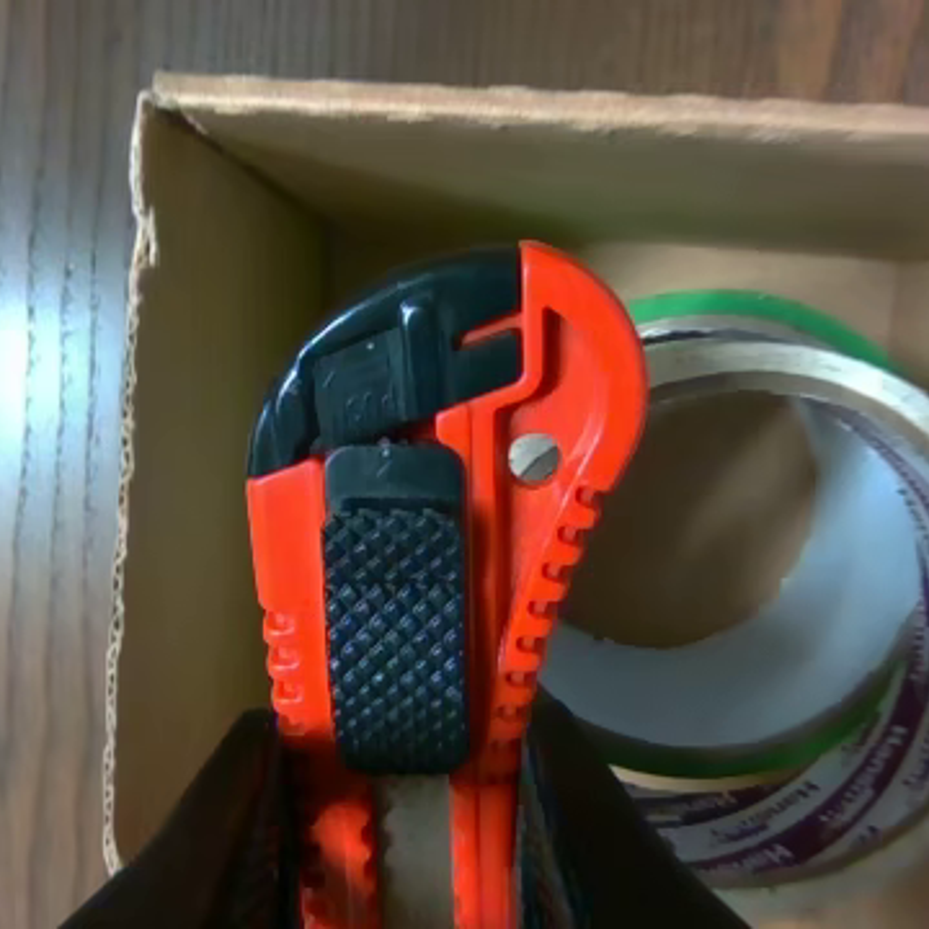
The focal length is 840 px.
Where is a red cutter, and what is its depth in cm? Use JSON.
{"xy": [483, 352], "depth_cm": 8.1}
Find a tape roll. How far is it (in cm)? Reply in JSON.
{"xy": [798, 839], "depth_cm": 14.2}
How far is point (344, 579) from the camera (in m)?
0.081
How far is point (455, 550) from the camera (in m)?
0.079
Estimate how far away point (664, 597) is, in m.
0.202
